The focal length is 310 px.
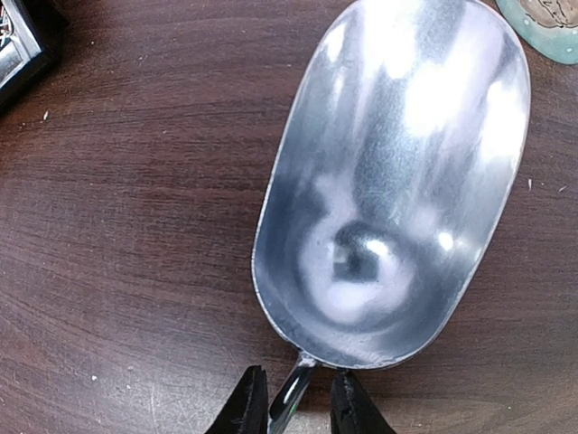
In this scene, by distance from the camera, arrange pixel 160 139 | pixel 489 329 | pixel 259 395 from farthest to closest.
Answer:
pixel 160 139, pixel 489 329, pixel 259 395

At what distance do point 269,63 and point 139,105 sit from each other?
6.7cm

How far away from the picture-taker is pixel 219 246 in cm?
11.9

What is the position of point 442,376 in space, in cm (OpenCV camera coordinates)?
(6.3, 6.7, 10.5)

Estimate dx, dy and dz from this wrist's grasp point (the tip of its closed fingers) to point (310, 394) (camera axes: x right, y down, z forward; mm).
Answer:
(5, 17, 16)

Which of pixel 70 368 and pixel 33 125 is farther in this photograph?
pixel 33 125

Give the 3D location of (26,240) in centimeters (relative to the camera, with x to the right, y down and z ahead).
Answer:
(-15.1, 1.4, 12.7)

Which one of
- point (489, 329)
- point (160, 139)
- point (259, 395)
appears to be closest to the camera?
point (259, 395)

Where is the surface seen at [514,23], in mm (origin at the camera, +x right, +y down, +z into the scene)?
(128, -110, 121)

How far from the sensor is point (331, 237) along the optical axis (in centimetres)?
8.6

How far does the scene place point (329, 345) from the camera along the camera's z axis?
82 millimetres

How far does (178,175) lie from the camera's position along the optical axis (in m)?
0.12

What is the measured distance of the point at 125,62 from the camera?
13.6 centimetres

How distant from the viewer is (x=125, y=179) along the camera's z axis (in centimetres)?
12.6

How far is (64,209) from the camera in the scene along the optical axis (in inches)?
5.01

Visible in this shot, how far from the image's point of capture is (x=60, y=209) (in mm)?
127

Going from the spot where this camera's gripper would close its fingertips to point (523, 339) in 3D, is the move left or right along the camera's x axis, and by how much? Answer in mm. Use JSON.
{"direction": "right", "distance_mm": 103}

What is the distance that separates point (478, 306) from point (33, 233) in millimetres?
224

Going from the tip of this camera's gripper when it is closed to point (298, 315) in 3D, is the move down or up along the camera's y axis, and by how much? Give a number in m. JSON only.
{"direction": "up", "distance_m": 0.026}

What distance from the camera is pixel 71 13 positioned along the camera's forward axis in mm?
150

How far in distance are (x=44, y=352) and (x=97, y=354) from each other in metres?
0.04

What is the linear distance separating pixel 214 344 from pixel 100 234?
73 mm

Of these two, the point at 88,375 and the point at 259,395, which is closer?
the point at 259,395

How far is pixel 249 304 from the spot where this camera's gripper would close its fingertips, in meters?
0.04

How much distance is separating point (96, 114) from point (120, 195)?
5.2 centimetres

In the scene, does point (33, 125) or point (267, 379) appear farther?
point (33, 125)

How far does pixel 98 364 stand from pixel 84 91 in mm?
146
